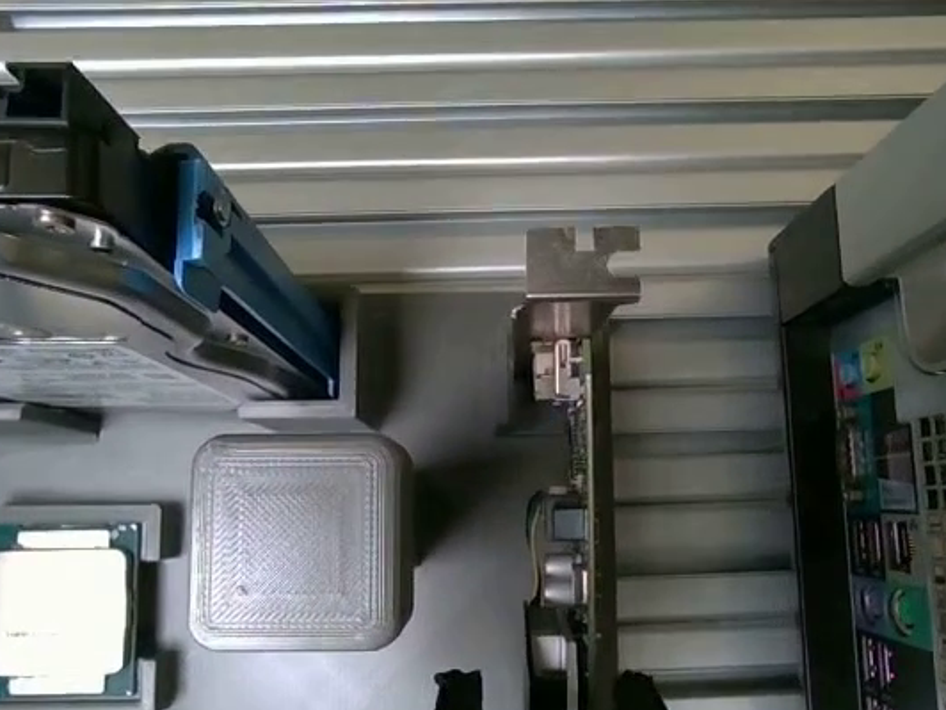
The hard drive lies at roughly 0.106 m from the camera.
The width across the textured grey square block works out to 0.029 m.
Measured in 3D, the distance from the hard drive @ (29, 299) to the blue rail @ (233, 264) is 0.032 m.
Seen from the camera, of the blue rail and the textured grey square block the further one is the blue rail.
